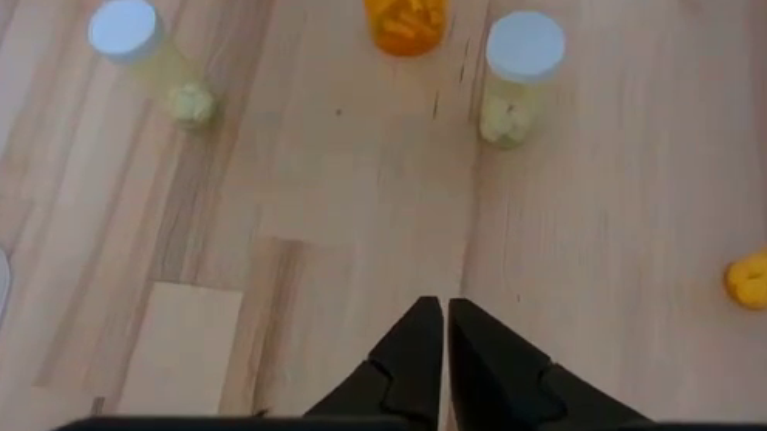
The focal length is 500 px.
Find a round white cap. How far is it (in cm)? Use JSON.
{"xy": [126, 23], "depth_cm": 18.6}
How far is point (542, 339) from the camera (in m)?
0.206
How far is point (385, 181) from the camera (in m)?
0.229
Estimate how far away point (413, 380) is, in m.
0.069
